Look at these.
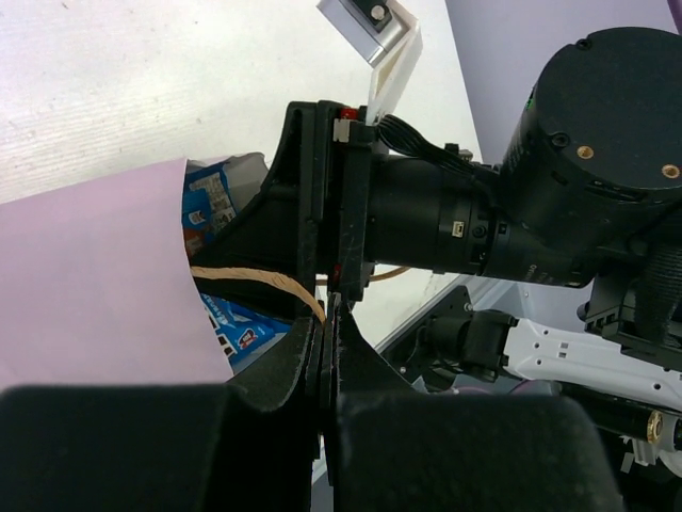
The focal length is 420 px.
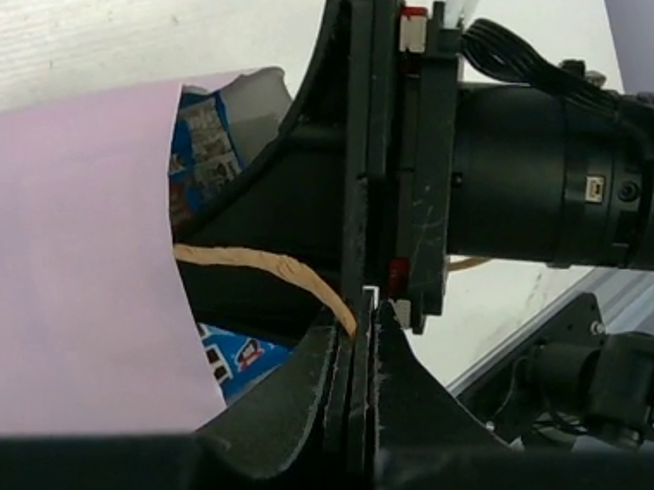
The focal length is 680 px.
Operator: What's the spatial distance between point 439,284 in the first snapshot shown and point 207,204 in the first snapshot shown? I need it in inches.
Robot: 18.1
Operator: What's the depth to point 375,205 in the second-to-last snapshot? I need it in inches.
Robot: 7.4
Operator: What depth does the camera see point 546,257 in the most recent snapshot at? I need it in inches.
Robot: 7.9
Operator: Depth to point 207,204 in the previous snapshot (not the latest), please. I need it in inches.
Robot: 10.0
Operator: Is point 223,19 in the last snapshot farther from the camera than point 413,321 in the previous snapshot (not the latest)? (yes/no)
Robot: no
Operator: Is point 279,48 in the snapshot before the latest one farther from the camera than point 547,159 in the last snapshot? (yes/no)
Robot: yes
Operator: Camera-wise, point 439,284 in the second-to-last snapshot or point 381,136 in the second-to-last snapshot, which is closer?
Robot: point 381,136 in the second-to-last snapshot
